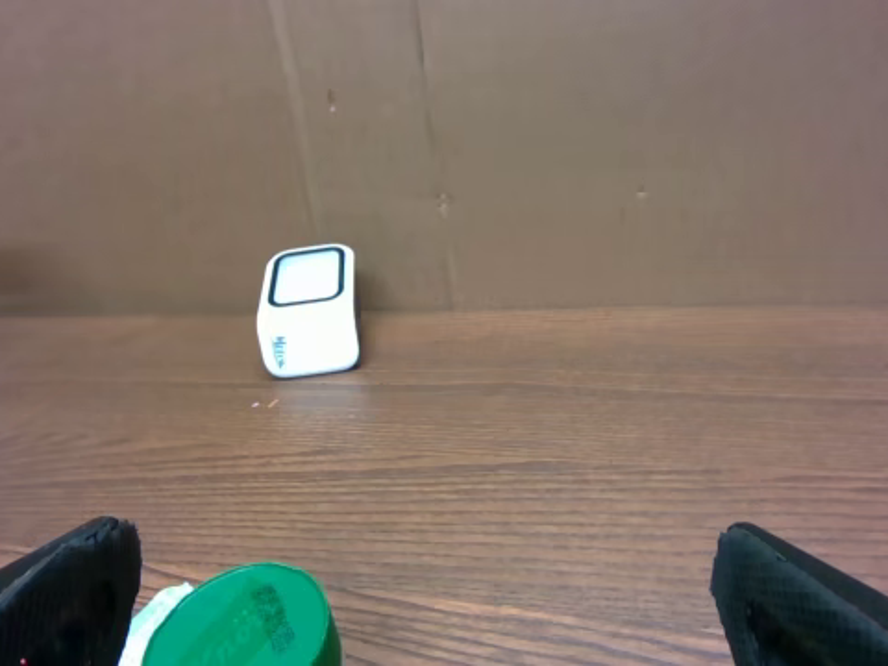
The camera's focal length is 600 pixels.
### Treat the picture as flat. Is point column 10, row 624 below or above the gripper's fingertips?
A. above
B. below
B. below

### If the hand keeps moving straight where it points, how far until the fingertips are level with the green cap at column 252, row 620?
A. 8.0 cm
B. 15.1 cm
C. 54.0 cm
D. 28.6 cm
A. 8.0 cm

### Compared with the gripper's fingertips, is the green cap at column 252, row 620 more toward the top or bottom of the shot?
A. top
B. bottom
B. bottom

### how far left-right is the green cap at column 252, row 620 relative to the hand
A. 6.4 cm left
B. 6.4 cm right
A. 6.4 cm left

